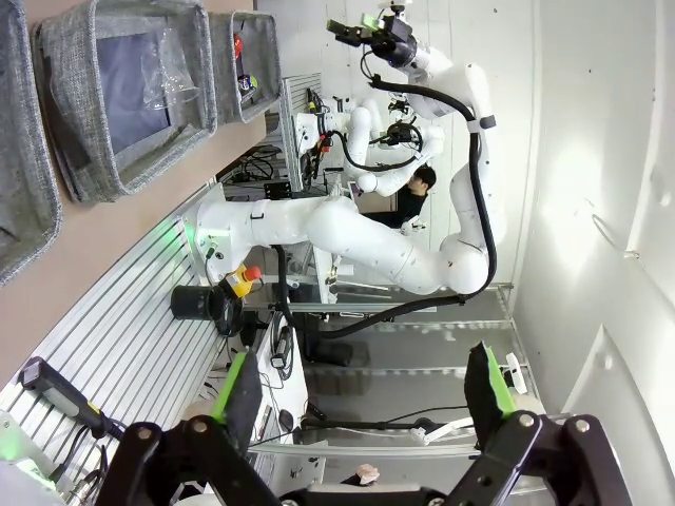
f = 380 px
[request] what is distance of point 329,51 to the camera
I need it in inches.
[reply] 125.3
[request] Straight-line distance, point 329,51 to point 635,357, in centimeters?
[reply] 342.1
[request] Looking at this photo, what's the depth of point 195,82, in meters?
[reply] 0.535
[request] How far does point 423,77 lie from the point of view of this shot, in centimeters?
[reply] 75.0
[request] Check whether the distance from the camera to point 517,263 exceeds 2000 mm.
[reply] Yes
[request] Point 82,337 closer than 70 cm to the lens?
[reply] Yes
